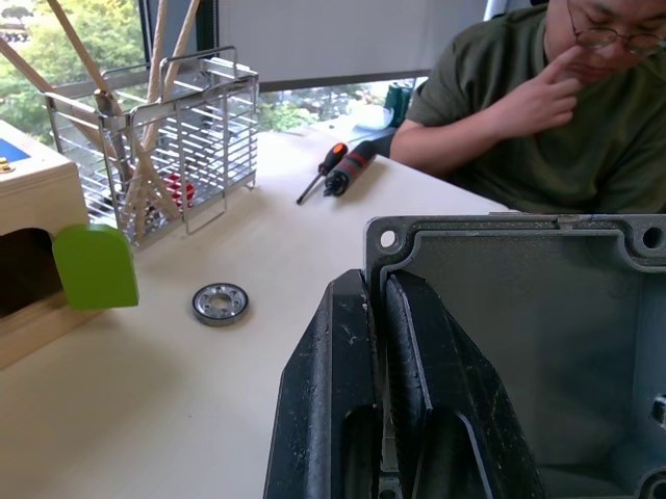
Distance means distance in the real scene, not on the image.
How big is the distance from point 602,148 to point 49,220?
2.639 feet

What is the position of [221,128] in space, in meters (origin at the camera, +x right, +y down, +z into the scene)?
(-0.115, -0.124, 0.420)

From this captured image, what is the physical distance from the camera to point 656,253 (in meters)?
0.09

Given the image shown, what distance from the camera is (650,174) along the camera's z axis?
0.72 m

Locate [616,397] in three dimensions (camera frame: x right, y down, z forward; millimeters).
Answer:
(78, 41, 111)

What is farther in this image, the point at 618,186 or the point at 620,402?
the point at 618,186

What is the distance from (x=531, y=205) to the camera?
0.73 m

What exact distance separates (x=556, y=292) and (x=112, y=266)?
26.9 centimetres

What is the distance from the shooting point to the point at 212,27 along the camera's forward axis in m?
0.72

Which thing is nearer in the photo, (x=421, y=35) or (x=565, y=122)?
(x=565, y=122)

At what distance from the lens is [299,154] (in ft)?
2.08

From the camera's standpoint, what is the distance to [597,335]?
109 millimetres

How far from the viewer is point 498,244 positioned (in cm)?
10.3

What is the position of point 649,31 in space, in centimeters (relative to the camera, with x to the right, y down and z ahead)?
(41.3, -28.3, 52.5)

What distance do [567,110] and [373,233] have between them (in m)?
0.67

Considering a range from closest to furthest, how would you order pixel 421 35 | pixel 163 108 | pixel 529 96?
pixel 163 108 < pixel 529 96 < pixel 421 35

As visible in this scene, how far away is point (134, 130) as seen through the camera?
12.35 inches

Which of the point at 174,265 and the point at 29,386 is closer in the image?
the point at 29,386

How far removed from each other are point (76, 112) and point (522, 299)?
12.73 inches

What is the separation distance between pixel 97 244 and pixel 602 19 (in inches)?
26.01

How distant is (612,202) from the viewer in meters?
0.76

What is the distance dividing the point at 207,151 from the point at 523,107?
0.49 metres

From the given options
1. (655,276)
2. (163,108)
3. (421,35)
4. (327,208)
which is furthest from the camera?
(421,35)
